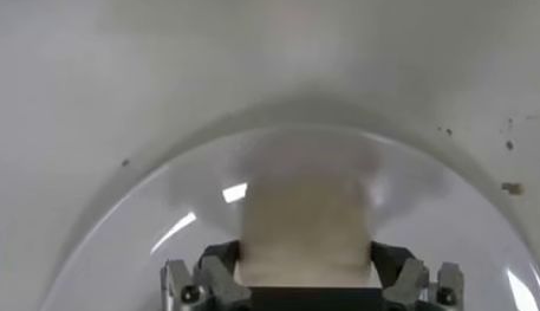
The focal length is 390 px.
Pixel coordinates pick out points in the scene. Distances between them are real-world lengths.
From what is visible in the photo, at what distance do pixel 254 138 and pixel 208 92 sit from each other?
50 mm

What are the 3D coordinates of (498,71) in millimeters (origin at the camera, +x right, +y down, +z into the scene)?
(160, -59, 263)

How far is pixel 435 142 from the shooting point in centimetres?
25.8

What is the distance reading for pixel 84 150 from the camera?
249 millimetres

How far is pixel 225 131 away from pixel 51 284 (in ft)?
0.46

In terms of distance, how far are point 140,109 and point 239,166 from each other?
7.7 cm

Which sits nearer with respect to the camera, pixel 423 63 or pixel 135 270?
pixel 135 270

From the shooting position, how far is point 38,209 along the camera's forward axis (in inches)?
9.63

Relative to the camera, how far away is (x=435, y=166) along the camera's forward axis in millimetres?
235

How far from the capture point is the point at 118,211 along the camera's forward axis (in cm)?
22.7

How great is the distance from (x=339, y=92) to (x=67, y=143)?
178mm

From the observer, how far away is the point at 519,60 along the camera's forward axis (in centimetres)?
26.5

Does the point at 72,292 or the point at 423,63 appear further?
the point at 423,63

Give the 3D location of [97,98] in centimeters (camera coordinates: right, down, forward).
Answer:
(-11.0, -3.6, 25.3)

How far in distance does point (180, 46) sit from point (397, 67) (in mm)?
147

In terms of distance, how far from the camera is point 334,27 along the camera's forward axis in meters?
0.26

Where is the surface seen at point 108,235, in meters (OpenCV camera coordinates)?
(-0.093, 0.046, 0.227)

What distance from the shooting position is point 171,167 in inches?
8.97

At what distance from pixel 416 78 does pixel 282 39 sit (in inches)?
3.74

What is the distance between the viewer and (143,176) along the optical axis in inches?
9.79
